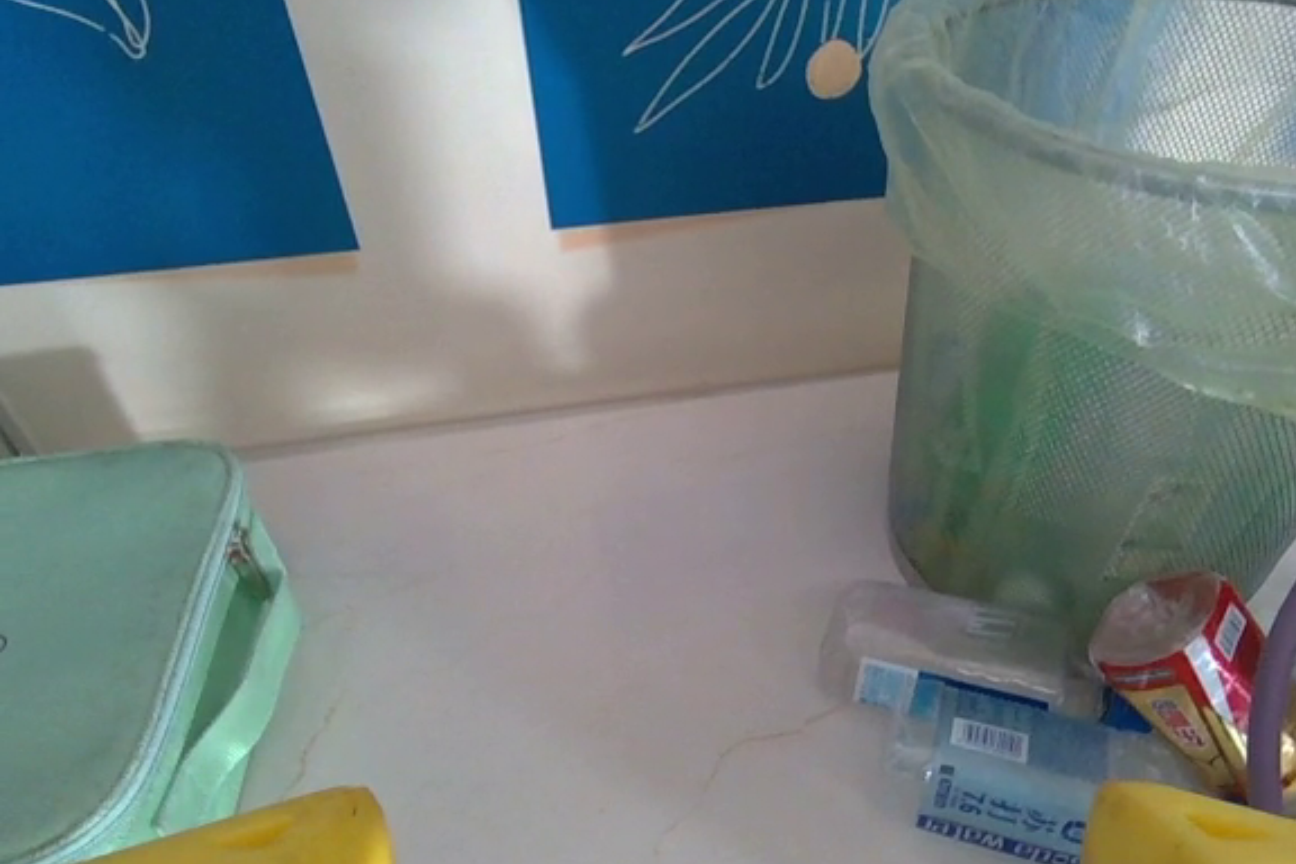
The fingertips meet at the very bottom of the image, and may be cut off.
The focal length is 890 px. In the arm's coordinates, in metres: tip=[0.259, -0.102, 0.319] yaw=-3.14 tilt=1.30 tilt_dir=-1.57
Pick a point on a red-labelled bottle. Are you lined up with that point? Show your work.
Red-labelled bottle: pixel (1193, 680)
Where the gripper would land, going straight down: below the picture
Gap right in the picture: about 0.191 m
Gap up in the picture: about 0.177 m
Picture right, in the arm's axes = (cos(yaw), sin(yaw)) = (cos(-3.14), sin(-3.14)) = (-1.000, -0.002)
Picture up, in the arm's axes = (-sin(yaw), cos(yaw)) = (0.002, -1.000)
Move = gap right * picture right + gap up * picture up = 0.191 * (-1.000, -0.002) + 0.177 * (0.002, -1.000) = (-0.191, -0.177) m
New position = tip + move = (0.259, -0.102) + (-0.191, -0.177) = (0.068, -0.279) m
Distance to move = sqrt((-0.191)^2 + (-0.177)^2) = 0.260 m
Lined up (within 0.02 m)? 0.260 >= 0.02, so no
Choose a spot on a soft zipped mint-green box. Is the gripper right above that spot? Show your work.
Soft zipped mint-green box: pixel (113, 617)
Where the gripper would land, going straight down: below the picture
Gap right in the picture: about -0.279 m
Gap up in the picture: about 0.215 m
Picture right, in the arm's axes = (cos(yaw), sin(yaw)) = (cos(-3.14), sin(-3.14)) = (-1.000, -0.002)
Picture up, in the arm's axes = (-sin(yaw), cos(yaw)) = (0.002, -1.000)
Move = gap right * picture right + gap up * picture up = -0.279 * (-1.000, -0.002) + 0.215 * (0.002, -1.000) = (0.279, -0.214) m
New position = tip + move = (0.259, -0.102) + (0.279, -0.214) = (0.538, -0.316) m
Distance to move = sqrt(0.279^2 + (-0.214)^2) = 0.352 m
Lined up (within 0.02 m)? 0.352 >= 0.02, so no
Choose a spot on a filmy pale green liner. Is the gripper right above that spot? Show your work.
Filmy pale green liner: pixel (1261, 235)
Where the gripper would land, going straight down: below the picture
Gap right in the picture: about 0.166 m
Gap up in the picture: about 0.216 m
Picture right, in the arm's axes = (cos(yaw), sin(yaw)) = (cos(-3.14), sin(-3.14)) = (-1.000, -0.002)
Picture up, in the arm's axes = (-sin(yaw), cos(yaw)) = (0.002, -1.000)
Move = gap right * picture right + gap up * picture up = 0.166 * (-1.000, -0.002) + 0.216 * (0.002, -1.000) = (-0.166, -0.216) m
New position = tip + move = (0.259, -0.102) + (-0.166, -0.216) = (0.093, -0.318) m
Distance to move = sqrt((-0.166)^2 + (-0.216)^2) = 0.272 m
Lined up (within 0.02 m)? 0.272 >= 0.02, so no
